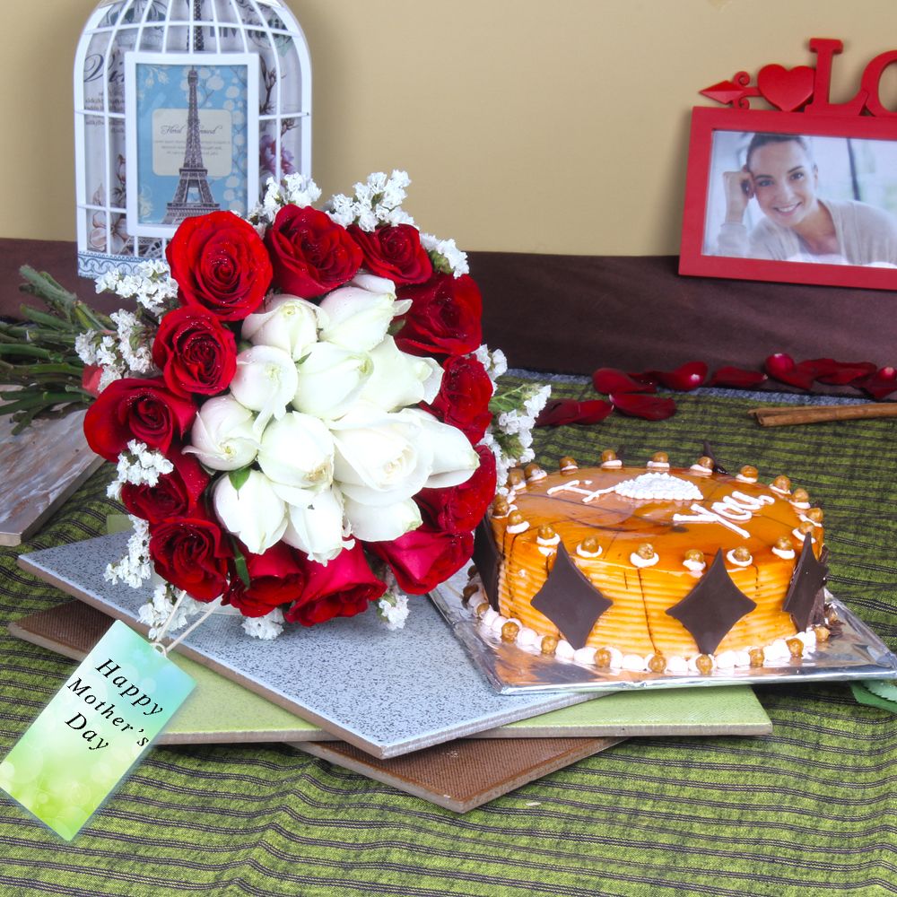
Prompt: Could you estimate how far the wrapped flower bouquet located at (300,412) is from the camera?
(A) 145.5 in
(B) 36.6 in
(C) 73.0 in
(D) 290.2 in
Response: B

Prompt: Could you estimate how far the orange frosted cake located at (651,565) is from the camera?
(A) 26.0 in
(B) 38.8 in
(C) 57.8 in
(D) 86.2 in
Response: B

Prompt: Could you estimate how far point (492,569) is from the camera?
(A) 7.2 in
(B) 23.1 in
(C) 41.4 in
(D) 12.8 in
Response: C

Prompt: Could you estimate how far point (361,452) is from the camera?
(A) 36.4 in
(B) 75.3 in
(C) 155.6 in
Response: A

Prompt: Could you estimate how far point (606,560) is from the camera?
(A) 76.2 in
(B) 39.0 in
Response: B

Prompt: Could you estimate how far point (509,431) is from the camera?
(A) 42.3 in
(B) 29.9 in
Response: A

